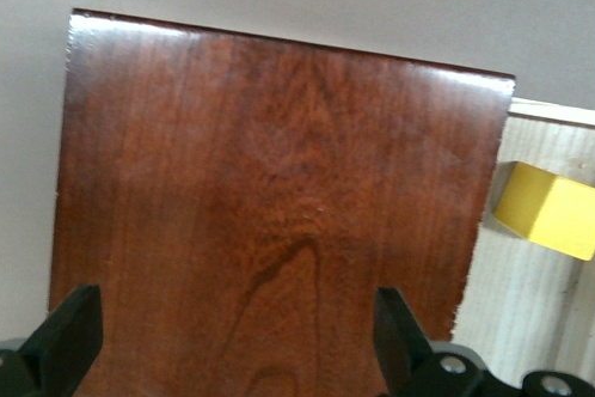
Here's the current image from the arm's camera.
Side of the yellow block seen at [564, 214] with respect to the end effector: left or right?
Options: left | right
right

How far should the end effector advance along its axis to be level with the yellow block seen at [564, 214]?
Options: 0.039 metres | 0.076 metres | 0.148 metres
0.148 metres

